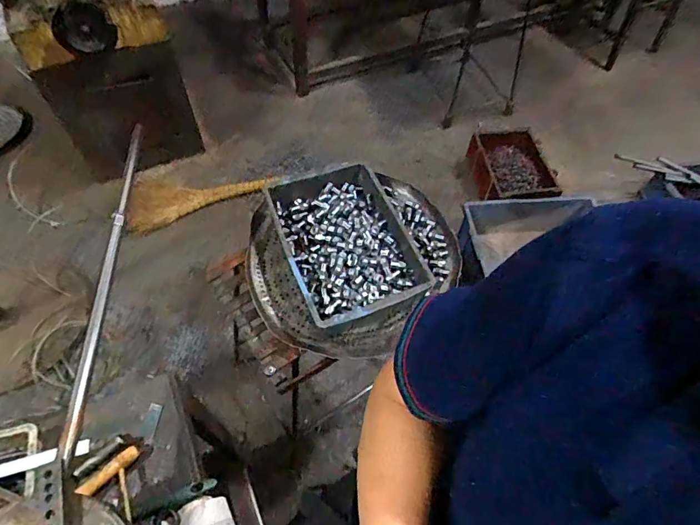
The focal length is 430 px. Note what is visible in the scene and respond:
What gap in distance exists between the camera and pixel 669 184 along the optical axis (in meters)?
1.712

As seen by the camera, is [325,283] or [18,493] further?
[325,283]

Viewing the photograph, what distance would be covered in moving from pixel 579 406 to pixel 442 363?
102 mm

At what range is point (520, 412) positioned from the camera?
13.23 inches

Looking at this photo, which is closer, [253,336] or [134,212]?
[253,336]

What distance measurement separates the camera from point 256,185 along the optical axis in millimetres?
1731

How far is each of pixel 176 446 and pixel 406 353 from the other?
0.395m

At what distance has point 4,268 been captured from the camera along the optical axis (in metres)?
1.535

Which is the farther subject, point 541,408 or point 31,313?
point 31,313

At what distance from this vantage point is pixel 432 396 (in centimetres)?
34.7

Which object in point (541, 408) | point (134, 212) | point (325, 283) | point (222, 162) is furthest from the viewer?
point (222, 162)

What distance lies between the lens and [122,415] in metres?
0.587

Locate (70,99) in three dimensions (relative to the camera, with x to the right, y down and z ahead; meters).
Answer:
(-0.963, -0.559, 1.484)

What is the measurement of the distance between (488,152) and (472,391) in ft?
5.182

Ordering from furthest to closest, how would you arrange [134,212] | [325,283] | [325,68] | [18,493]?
[325,68] → [134,212] → [325,283] → [18,493]

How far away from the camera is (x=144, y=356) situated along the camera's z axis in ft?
4.652

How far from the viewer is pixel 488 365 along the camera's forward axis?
1.109ft

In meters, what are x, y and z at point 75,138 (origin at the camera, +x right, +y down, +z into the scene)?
(-1.011, -0.455, 1.587)

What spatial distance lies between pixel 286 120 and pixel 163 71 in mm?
608

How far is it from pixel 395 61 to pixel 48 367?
2.039 meters

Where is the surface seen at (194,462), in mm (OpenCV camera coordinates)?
(-204, 262, 564)

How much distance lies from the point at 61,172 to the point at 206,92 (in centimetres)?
69.1

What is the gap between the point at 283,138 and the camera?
2.106 metres
